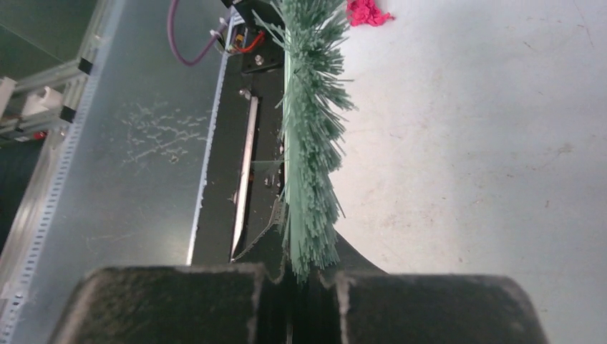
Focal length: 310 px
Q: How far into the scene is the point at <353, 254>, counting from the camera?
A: That's 8.6 cm.
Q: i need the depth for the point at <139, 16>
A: Approximately 68.5 cm.
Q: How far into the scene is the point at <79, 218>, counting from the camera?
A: It's roughly 52.4 cm from the lens.
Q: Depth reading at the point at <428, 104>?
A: Approximately 34.8 cm.
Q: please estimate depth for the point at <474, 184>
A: Somewhere near 30.2 cm.
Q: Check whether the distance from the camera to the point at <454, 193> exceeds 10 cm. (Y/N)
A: Y
